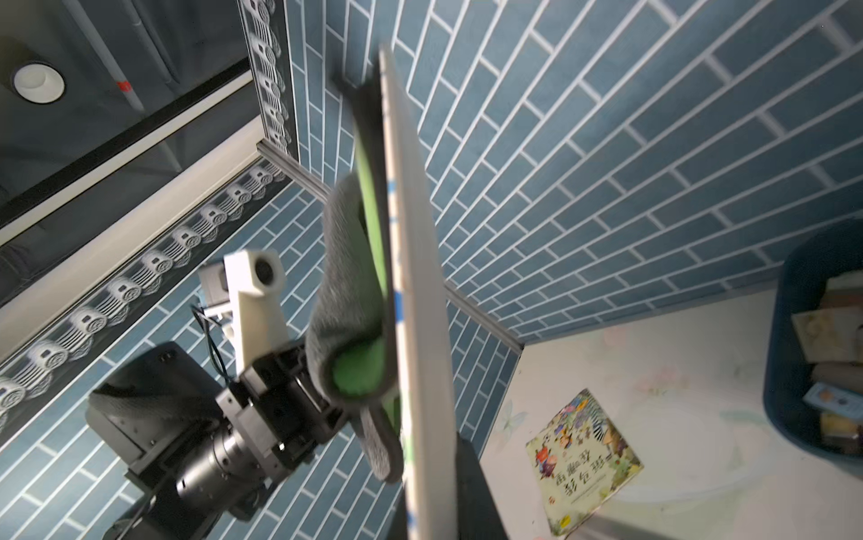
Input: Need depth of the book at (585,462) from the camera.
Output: 50.3 centimetres
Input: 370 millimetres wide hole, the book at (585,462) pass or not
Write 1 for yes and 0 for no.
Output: 1
